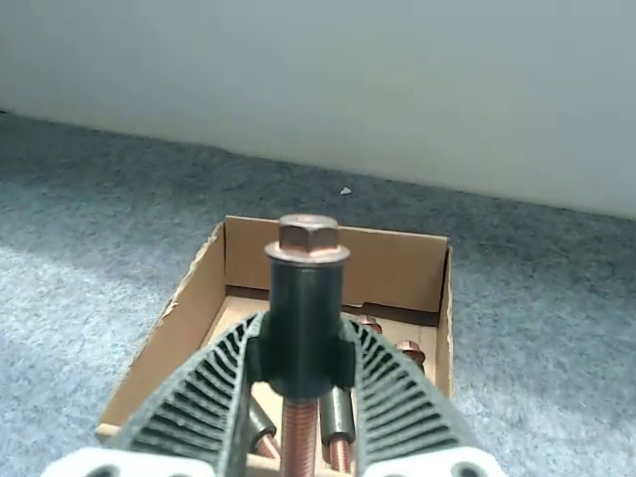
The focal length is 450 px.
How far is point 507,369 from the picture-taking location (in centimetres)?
26.7

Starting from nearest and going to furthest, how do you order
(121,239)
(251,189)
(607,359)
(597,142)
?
(607,359) < (597,142) < (121,239) < (251,189)

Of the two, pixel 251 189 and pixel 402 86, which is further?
pixel 251 189

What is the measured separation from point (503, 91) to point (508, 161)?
0.060 m

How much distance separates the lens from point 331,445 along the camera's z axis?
0.223 meters

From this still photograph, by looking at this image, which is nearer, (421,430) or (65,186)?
(421,430)

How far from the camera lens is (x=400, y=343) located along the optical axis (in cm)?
26.1

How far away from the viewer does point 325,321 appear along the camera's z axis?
0.108m

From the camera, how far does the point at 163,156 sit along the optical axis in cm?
47.9

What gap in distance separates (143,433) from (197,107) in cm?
43.2

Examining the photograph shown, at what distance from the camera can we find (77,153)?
494 mm

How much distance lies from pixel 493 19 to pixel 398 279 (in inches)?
7.82

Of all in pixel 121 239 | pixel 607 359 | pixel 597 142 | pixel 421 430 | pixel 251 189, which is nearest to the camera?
pixel 421 430

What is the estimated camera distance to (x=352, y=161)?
0.434m

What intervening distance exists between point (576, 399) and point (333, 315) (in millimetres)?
209

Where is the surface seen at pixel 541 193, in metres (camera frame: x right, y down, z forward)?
(0.182, -0.039, 0.387)

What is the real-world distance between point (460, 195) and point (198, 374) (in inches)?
13.69

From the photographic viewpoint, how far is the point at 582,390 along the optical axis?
0.255 m

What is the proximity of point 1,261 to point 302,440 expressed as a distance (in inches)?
13.92

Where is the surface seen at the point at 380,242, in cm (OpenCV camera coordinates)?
(3.2, 0.3, 28.2)

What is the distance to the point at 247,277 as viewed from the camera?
310 millimetres

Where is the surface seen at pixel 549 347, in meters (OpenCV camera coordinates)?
(0.135, 0.067, 0.278)

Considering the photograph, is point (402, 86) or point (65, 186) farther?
point (65, 186)
